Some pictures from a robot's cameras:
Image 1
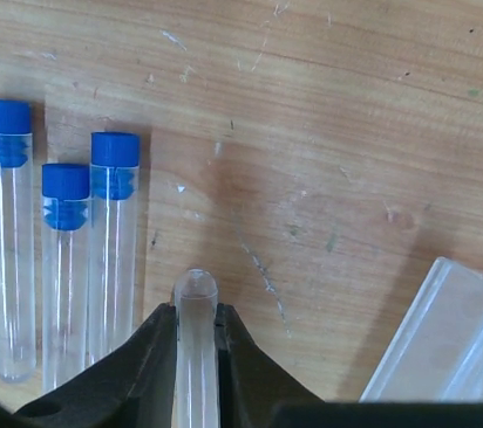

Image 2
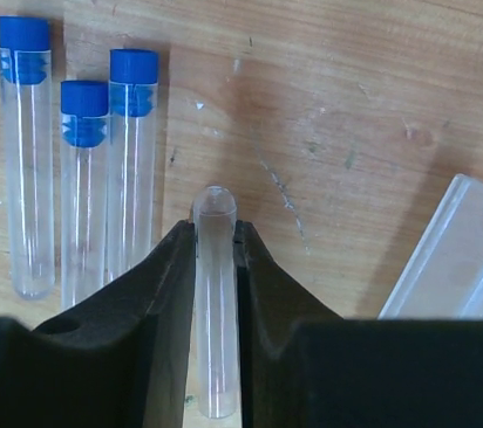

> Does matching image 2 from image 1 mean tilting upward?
no
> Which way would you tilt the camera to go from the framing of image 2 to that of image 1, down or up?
up
